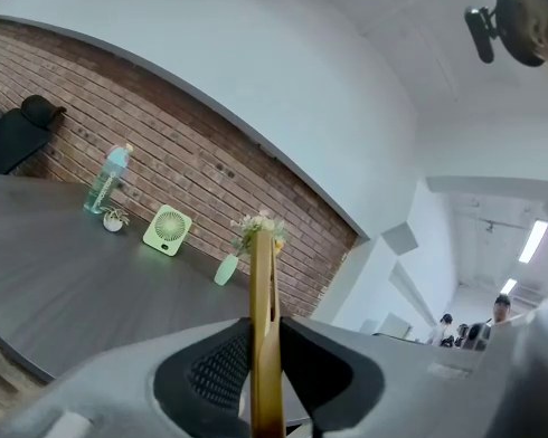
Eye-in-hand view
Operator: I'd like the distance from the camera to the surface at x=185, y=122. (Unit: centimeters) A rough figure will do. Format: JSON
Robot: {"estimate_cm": 77}
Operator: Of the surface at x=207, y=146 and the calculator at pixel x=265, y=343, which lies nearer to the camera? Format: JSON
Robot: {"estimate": "calculator at pixel x=265, y=343"}
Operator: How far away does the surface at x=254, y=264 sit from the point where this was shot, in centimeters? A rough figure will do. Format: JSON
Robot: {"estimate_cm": 12}
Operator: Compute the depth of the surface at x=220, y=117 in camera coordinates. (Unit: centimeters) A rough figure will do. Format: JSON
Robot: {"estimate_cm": 84}
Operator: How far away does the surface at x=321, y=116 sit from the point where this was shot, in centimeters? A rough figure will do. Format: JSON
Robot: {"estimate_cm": 93}
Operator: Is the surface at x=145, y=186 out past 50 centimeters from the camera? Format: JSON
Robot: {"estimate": true}
